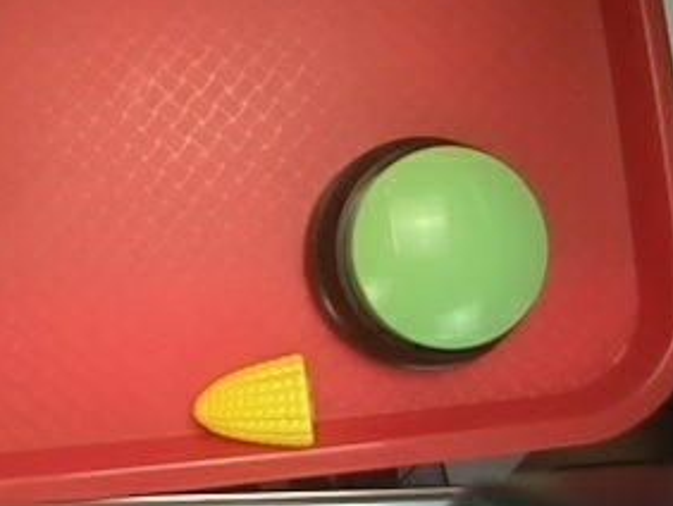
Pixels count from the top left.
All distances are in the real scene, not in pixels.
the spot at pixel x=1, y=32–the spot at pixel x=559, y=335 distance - 24 centimetres
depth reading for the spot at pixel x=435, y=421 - 31 centimetres
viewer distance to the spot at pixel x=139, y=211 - 29 centimetres
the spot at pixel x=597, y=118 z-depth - 34 centimetres
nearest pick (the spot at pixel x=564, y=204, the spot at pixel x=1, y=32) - the spot at pixel x=1, y=32
